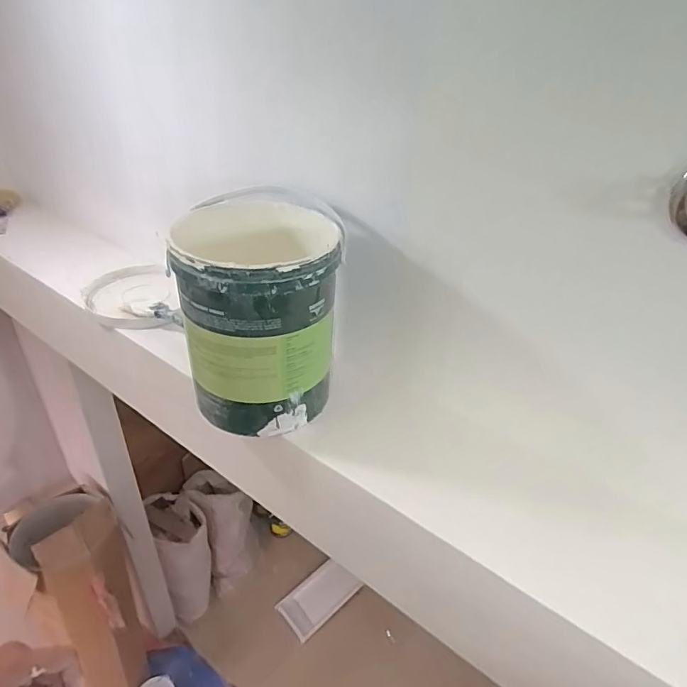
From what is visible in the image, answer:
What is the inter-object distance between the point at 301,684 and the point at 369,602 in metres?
0.49

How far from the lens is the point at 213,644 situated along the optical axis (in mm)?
2389

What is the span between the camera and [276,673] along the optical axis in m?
2.32

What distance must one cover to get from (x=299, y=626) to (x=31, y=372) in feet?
5.99

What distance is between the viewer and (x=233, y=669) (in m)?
2.31

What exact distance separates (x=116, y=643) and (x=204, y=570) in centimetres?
48.8

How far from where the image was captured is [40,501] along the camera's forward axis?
1.72m

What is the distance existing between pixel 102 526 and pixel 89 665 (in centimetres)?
73.6

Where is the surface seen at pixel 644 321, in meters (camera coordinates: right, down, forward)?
(0.333, -0.025, 0.523)

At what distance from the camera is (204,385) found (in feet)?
1.65

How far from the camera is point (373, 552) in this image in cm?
57.8

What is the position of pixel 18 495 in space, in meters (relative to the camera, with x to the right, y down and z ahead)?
(-1.161, 0.542, 1.691)

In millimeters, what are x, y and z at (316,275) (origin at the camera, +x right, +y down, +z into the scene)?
(-25, -64, 443)

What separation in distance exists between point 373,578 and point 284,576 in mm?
2339

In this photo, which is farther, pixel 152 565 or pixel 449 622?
pixel 152 565

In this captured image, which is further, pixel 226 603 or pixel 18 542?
pixel 226 603

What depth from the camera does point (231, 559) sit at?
2495 mm

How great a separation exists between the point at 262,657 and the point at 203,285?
253.7 centimetres

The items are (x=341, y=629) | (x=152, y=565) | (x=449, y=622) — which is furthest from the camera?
(x=341, y=629)

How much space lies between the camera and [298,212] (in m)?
0.53

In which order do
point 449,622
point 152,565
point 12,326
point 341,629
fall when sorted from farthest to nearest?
point 341,629 → point 152,565 → point 12,326 → point 449,622

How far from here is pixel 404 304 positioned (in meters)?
0.58

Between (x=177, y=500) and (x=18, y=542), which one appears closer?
(x=18, y=542)
